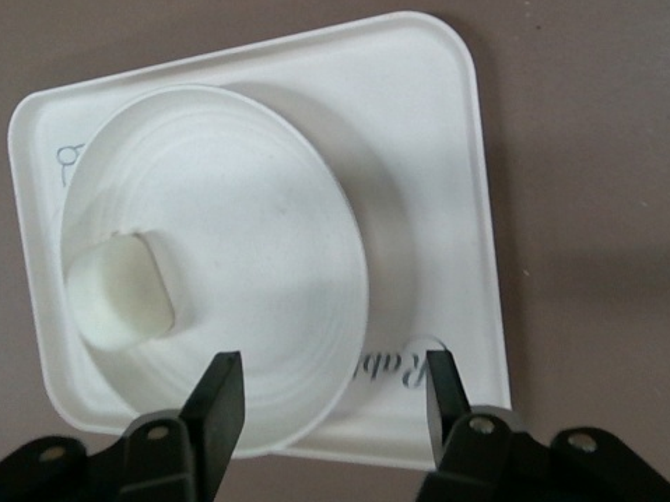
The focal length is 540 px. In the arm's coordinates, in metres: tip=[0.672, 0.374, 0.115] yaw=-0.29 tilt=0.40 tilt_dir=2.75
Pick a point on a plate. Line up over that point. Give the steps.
Plate: pixel (242, 214)
Spot straight below the gripper: (432, 281)
Error right in the picture ≈ -0.105 m
Error up in the picture ≈ 0.030 m
Picture right, in the arm's axes = (cos(yaw), sin(yaw)) = (cos(-0.29), sin(-0.29)) = (0.958, -0.286)
Picture up, in the arm's axes = (-sin(yaw), cos(yaw)) = (0.286, 0.958)
Move = error right × picture right + error up × picture up = -0.105 × (0.958, -0.286) + 0.030 × (0.286, 0.958) = (-0.092, 0.059) m
New position = tip + move = (0.672, 0.374) + (-0.092, 0.059) = (0.580, 0.433) m
Distance to move = √((-0.092)² + 0.059²) = 0.109 m
Already lined up (within 0.02 m)? 0.109 ≥ 0.02, so no
